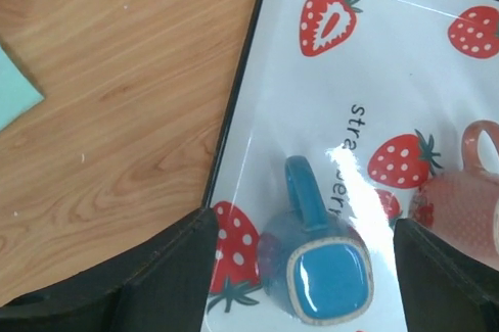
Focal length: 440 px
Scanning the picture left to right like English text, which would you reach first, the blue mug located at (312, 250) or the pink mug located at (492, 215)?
the blue mug
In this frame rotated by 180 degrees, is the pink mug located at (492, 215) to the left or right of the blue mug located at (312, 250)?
left
